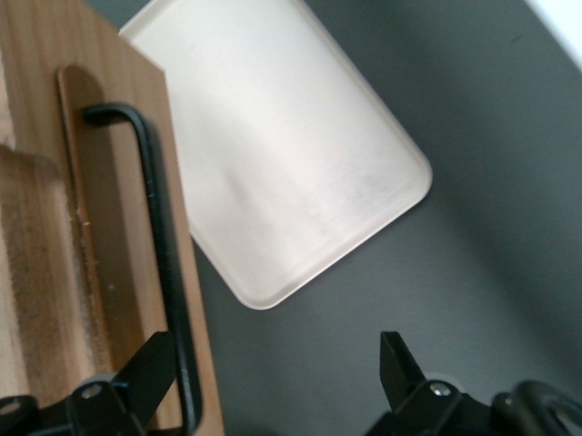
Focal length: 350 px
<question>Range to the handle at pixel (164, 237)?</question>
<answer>Looks like 17.4 cm.</answer>
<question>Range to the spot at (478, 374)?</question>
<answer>Looks like 41.0 cm.</answer>
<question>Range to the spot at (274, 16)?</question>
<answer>Looks like 42.1 cm.</answer>
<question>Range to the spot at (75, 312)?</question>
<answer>Looks like 15.5 cm.</answer>
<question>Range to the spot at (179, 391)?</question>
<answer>Looks like 16.5 cm.</answer>
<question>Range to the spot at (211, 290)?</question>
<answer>Looks like 44.7 cm.</answer>
